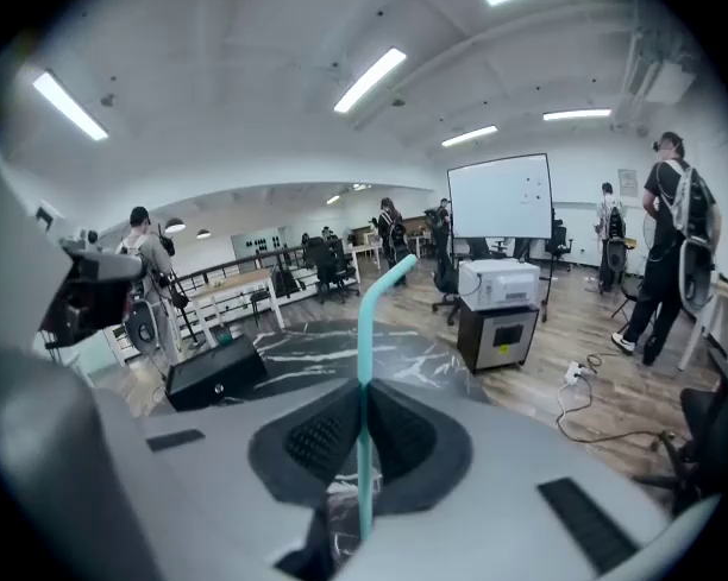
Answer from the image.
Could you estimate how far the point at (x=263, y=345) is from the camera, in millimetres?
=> 543 millimetres.
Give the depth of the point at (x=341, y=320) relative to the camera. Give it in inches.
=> 25.7 inches.
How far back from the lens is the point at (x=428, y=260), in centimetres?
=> 524.1 centimetres.
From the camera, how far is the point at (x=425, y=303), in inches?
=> 95.3 inches.
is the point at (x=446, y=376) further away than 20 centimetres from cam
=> Yes.
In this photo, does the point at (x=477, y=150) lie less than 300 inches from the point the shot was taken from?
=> Yes.
